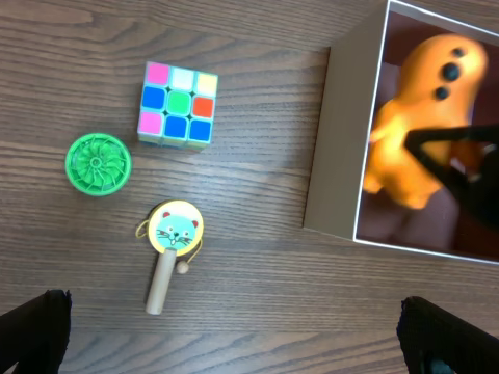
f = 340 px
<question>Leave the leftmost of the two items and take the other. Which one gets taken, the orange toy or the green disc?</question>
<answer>the orange toy</answer>
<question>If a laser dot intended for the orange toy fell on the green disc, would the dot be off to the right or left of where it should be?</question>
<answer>left</answer>
